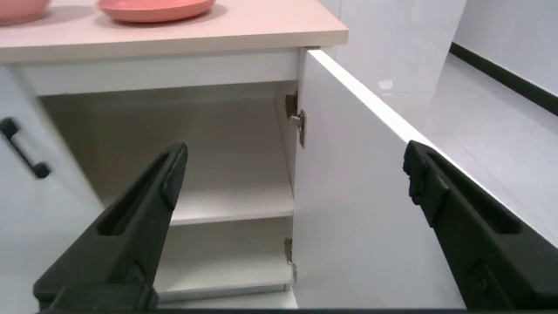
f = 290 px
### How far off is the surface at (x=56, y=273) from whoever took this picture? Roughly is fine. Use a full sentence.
From the viewpoint of this photo, the surface at (x=56, y=273) is 7 centimetres away.

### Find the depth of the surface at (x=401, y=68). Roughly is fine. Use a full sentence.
Seen from the camera, the surface at (x=401, y=68) lies at a depth of 101 centimetres.

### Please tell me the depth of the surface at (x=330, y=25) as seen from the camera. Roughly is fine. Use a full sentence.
The z-distance from the camera to the surface at (x=330, y=25) is 34 centimetres.

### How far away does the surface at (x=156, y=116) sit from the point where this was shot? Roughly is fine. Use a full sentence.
The surface at (x=156, y=116) appears at a camera distance of 82 centimetres.

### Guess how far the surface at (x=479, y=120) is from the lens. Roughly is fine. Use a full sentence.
The camera depth at the surface at (x=479, y=120) is 135 centimetres.

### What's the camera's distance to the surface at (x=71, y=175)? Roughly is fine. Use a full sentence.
The distance between the lens and the surface at (x=71, y=175) is 44 centimetres.

